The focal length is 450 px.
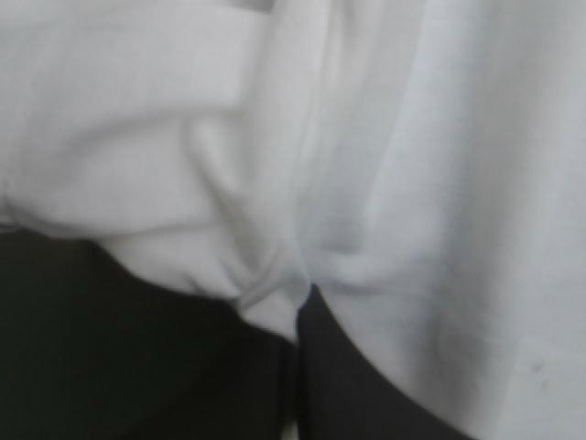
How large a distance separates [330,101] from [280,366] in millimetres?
57

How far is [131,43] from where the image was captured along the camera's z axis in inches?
3.83

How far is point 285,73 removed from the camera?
98 mm

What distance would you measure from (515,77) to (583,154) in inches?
1.01

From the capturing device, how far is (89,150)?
10.1cm

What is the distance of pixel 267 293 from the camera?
0.354 feet

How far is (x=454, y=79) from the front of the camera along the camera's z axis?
0.105 metres

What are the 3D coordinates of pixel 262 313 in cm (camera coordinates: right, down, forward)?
(-0.6, 2.5, 9.9)

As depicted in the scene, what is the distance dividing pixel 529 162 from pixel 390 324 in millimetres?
54

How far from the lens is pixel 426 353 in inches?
5.06

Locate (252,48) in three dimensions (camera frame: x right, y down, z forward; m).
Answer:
(-0.008, -0.032, 0.099)

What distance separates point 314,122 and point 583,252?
0.259ft

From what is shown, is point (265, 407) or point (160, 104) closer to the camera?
point (265, 407)

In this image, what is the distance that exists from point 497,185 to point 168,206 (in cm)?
8.0

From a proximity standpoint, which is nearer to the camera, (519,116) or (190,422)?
(190,422)

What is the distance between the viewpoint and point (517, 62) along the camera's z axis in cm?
10.4

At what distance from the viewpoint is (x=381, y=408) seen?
66mm

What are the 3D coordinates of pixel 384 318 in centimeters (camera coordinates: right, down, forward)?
(2.6, 3.3, 12.4)

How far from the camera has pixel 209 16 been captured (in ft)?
0.318

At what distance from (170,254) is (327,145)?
1.78 inches
